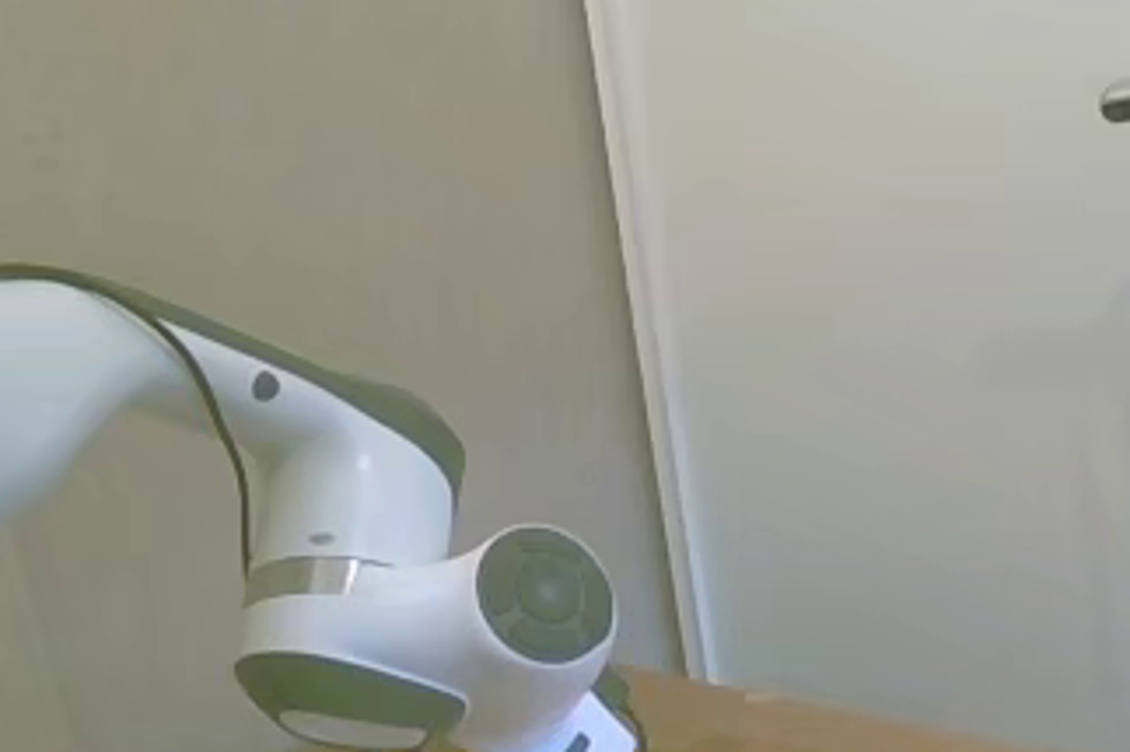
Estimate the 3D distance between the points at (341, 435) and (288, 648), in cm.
10.9
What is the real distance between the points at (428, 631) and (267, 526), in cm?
10.6
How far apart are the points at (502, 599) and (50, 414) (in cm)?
20.3
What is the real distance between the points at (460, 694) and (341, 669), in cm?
5.8
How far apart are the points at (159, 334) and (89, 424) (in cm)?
6.0
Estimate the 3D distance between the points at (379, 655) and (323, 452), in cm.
10.8
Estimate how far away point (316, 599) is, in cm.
63.6
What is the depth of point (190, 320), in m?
0.61
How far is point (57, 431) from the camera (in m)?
0.52
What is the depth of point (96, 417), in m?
0.55
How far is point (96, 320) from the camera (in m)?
0.55
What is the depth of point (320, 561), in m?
0.65
